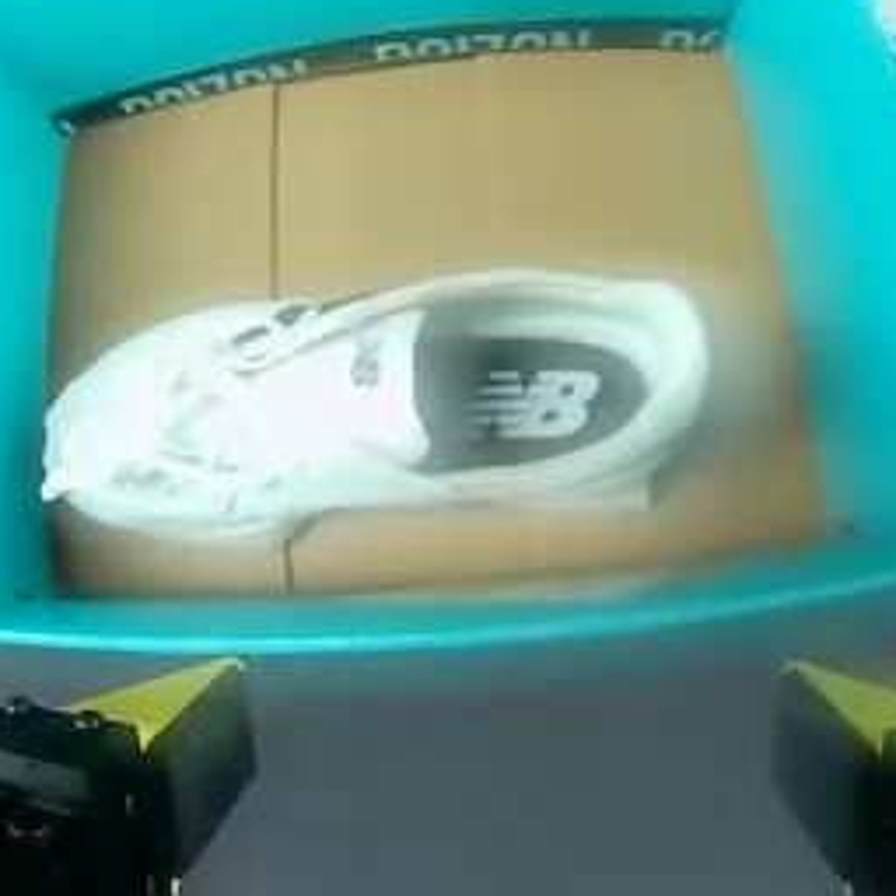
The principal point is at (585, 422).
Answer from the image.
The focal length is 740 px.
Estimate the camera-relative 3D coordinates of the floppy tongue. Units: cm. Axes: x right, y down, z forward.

(-5.7, -0.6, 23.5)

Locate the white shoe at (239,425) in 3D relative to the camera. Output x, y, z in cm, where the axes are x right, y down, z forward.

(-10.1, 0.6, 24.9)

